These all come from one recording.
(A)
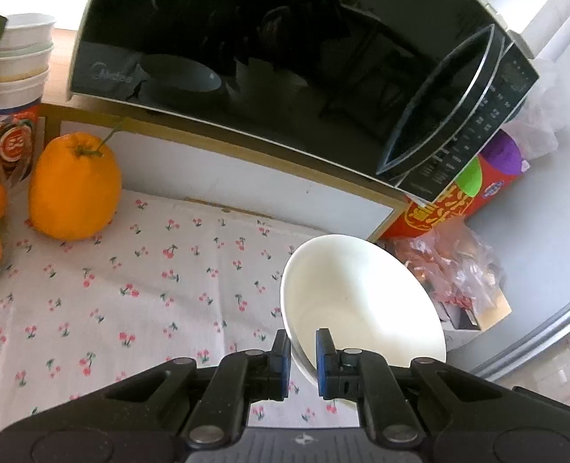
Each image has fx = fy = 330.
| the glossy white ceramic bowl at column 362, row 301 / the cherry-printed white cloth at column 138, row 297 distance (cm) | 18.9 |
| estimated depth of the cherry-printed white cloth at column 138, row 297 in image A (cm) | 26.5 |
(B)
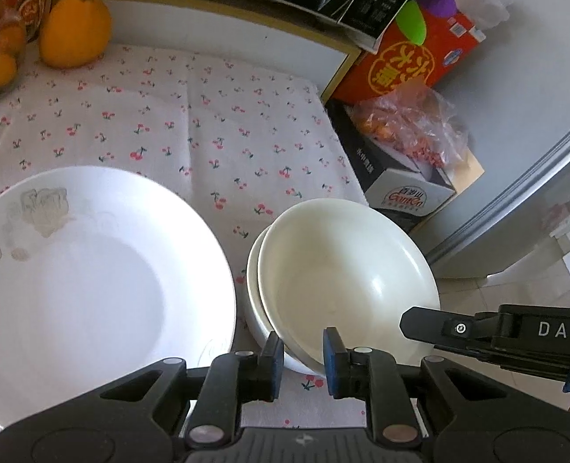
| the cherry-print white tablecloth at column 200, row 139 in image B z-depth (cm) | 31.4 |
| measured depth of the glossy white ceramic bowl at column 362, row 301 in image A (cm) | 20.7 |
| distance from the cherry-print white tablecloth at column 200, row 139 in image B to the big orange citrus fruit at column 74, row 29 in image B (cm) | 20.6 |
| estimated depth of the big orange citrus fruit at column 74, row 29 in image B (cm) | 25.1 |
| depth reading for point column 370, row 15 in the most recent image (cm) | 39.6 |
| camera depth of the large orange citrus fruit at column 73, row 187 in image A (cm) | 22.3 |
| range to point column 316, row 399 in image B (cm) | 20.9 |
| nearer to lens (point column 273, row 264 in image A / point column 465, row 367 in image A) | point column 273, row 264 in image A |
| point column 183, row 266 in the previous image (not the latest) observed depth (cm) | 31.3 |
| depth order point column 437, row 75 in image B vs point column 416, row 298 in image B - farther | point column 437, row 75 in image B |
